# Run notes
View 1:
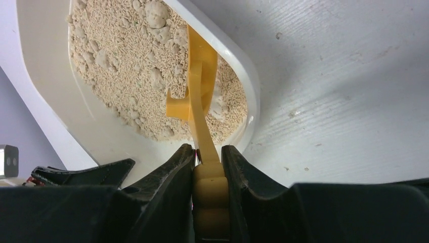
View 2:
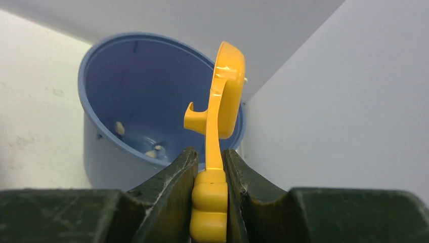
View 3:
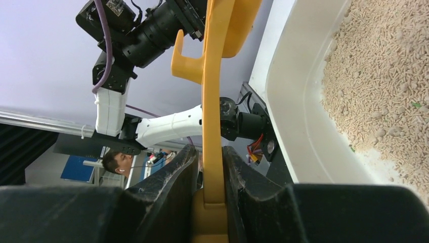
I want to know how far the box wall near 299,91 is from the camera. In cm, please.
36.9 centimetres
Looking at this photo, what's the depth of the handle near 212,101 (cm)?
11.6 centimetres
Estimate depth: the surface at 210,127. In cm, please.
11.1 centimetres
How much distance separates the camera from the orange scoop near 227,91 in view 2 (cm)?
19.3 centimetres
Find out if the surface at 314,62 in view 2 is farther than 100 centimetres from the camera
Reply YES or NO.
NO
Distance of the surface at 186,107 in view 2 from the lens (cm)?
46.5 centimetres
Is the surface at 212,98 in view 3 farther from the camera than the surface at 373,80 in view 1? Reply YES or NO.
NO
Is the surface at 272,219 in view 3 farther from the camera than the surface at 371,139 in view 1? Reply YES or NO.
NO
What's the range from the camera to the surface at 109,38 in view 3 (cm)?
32.6 centimetres
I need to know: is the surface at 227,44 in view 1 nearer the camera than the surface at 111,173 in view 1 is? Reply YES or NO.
YES
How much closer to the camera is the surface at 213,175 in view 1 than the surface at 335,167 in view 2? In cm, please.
32.7 centimetres
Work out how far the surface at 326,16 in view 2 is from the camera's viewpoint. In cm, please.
57.7 centimetres
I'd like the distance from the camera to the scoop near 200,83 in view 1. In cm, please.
17.4 centimetres
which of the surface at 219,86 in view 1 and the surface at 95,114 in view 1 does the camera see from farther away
the surface at 95,114 in view 1
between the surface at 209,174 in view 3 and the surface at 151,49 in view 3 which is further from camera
the surface at 151,49 in view 3
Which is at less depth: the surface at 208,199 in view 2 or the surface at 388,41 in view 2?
the surface at 208,199 in view 2
